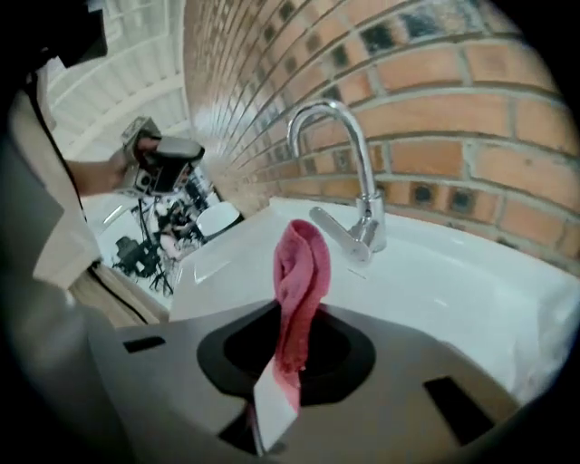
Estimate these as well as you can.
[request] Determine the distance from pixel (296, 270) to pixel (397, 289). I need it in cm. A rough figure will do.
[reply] Looks like 19 cm.
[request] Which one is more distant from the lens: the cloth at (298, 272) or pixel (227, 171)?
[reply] Pixel (227, 171) is more distant.
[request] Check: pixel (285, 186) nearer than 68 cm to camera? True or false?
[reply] True.
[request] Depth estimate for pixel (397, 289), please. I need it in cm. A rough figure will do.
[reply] Pixel (397, 289) sits about 17 cm away.
